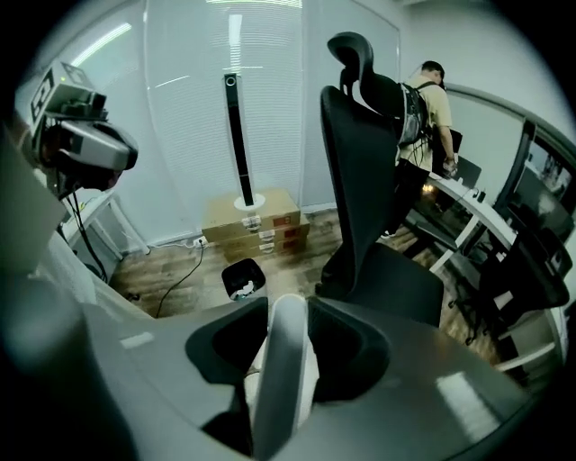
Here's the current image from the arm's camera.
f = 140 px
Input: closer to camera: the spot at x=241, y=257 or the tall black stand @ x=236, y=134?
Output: the tall black stand @ x=236, y=134
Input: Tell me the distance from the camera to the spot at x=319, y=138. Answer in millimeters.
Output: Close to 1088 mm.
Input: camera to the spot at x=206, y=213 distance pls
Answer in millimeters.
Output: 930 mm or so.
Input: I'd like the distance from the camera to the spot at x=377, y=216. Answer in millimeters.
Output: Maybe 372 mm.
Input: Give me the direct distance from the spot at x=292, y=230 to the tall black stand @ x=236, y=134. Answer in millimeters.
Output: 762 mm or so.
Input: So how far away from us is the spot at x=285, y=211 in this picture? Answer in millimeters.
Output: It's about 958 mm away.
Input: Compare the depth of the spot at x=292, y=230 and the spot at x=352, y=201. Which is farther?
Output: The spot at x=292, y=230, I'd say.
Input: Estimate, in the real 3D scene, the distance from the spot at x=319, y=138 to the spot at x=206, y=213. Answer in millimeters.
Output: ~1168 mm
